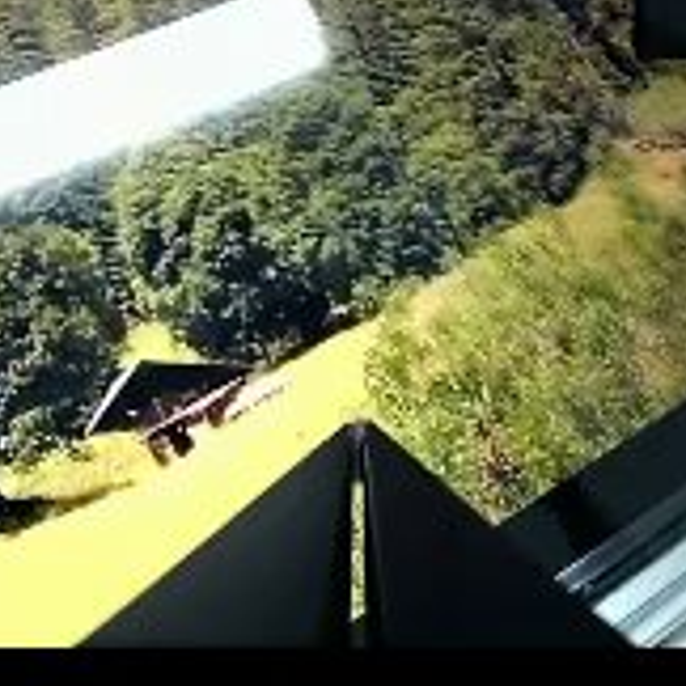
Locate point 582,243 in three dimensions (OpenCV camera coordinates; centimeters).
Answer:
(14.1, -5.9, 60.0)

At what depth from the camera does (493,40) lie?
0.605 meters

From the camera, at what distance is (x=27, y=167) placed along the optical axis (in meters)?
0.509

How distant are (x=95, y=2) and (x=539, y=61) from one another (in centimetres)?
26.3

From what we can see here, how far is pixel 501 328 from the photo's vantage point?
0.575 metres

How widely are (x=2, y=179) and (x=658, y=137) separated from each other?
0.390 meters

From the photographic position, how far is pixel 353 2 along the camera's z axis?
0.581 meters

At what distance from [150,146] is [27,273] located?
0.305 ft

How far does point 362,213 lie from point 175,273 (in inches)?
4.31

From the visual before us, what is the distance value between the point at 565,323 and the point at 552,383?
36 millimetres

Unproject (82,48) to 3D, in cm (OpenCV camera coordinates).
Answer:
(-13.7, -15.5, 52.8)

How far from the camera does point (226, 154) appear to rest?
0.542 metres

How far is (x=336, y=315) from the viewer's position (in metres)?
0.546

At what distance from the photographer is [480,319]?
57.2cm

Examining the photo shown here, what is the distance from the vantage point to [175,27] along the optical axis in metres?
0.546

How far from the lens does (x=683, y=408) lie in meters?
0.604

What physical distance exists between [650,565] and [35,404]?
0.349 m

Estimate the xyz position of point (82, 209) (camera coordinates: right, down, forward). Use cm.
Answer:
(-13.2, -6.8, 51.3)
